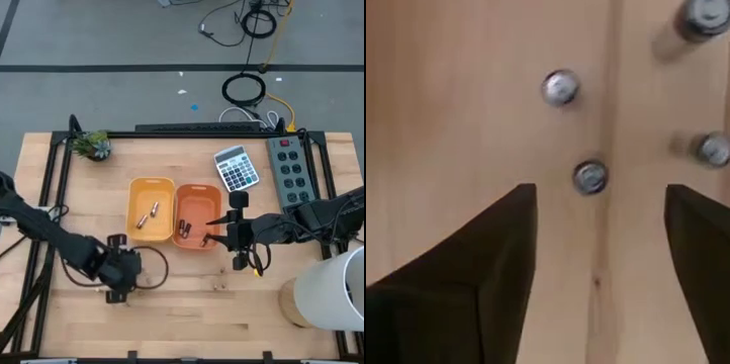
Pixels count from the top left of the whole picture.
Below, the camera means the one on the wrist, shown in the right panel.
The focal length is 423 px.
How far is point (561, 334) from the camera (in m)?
0.165
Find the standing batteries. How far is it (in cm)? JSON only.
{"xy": [590, 177], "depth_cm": 16.1}
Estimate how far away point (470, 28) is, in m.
0.164
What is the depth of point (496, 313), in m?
0.069
